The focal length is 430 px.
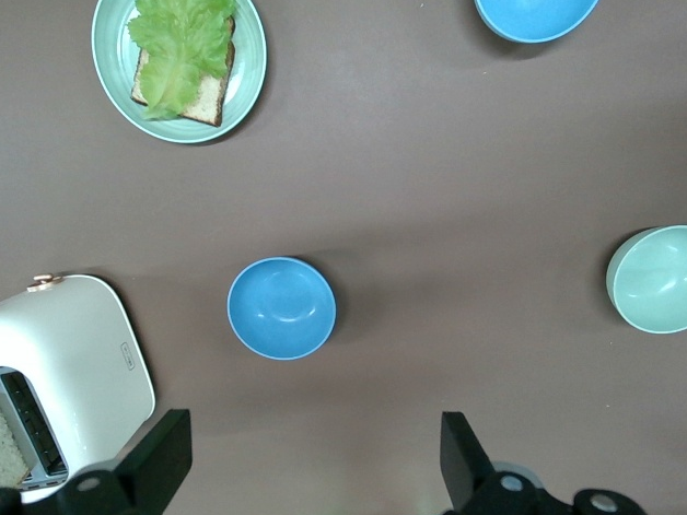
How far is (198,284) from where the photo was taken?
0.580m

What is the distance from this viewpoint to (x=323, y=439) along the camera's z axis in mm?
633

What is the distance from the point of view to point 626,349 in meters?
0.580

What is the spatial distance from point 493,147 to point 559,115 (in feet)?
0.277

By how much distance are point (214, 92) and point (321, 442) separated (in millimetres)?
507

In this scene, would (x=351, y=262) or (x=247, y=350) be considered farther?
(x=247, y=350)

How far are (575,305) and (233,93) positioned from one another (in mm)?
520

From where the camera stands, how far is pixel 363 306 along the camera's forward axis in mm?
579

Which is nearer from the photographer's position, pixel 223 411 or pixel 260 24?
pixel 260 24

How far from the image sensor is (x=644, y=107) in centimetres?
50.2

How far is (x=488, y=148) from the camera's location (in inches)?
20.50

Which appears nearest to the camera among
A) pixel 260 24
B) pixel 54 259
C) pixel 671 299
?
pixel 260 24

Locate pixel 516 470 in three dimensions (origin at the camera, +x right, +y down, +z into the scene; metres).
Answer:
(0.259, 0.318, 0.625)

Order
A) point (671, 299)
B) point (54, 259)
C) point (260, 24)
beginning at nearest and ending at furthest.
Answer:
1. point (260, 24)
2. point (671, 299)
3. point (54, 259)

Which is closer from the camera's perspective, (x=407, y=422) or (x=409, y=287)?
(x=409, y=287)

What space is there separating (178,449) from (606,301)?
589 mm

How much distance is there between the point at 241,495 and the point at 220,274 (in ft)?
1.204

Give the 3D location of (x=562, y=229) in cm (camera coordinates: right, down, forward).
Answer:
(28.2, -3.7, 54.2)

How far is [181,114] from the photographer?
509 mm

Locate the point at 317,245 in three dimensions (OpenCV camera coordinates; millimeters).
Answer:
(-34, -16, 560)

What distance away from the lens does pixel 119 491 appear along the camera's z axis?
101 mm

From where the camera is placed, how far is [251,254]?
567 millimetres

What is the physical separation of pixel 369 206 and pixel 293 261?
120 millimetres
